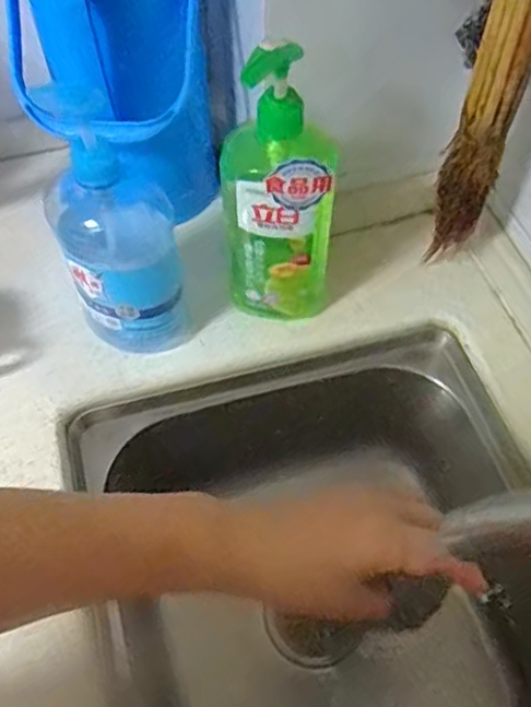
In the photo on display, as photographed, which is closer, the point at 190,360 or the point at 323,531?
the point at 323,531

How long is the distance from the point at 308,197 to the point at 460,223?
164mm

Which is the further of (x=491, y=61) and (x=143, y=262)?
(x=143, y=262)

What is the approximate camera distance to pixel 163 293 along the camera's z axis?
0.578 metres

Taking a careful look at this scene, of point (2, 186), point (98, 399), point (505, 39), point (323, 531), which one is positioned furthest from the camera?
point (2, 186)

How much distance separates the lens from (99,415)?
0.619m

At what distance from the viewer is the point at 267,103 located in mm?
500

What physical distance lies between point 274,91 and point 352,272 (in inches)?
9.65

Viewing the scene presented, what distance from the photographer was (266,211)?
54.2cm

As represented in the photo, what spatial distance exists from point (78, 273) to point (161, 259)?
75mm

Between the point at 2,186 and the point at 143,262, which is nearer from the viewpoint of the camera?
the point at 143,262

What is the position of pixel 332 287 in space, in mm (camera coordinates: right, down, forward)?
(70, -68, 687)

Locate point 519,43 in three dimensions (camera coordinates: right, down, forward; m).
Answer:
(0.174, -0.212, 0.462)

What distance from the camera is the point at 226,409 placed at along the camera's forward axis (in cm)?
65.3

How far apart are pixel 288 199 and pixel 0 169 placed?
44.6 centimetres

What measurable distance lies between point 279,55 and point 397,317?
0.298 metres

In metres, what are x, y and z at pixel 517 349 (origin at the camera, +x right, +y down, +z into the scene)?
(0.243, -0.004, 0.637)

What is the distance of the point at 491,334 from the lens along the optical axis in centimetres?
65.0

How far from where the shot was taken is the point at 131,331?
60.9 cm

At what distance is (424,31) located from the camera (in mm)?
635

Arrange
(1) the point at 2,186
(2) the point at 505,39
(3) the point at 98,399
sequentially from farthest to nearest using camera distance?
(1) the point at 2,186, (3) the point at 98,399, (2) the point at 505,39

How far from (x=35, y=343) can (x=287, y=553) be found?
0.415 meters

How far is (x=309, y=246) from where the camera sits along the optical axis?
57.7 centimetres
